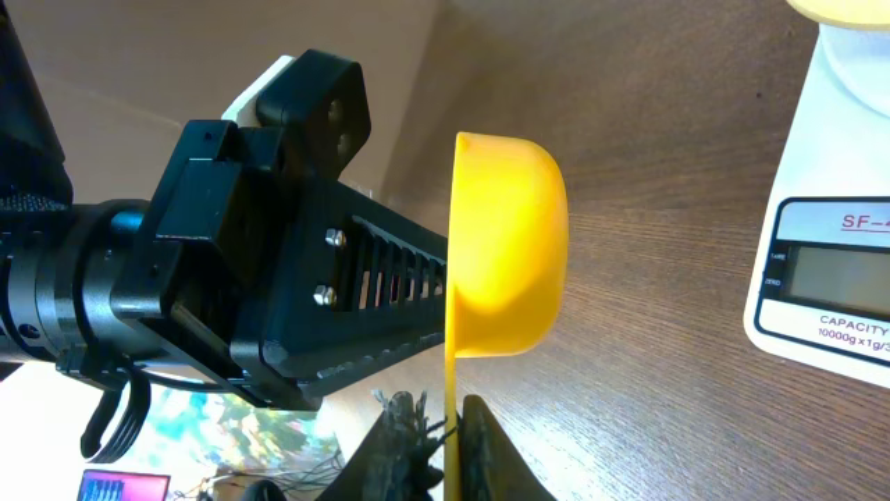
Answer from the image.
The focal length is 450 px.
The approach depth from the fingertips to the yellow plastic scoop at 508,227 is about 0.029 meters.
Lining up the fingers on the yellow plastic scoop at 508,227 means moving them 0.016 meters right and 0.031 meters up.
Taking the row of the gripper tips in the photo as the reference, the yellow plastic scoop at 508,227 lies above it.
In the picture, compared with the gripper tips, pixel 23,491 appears lower.
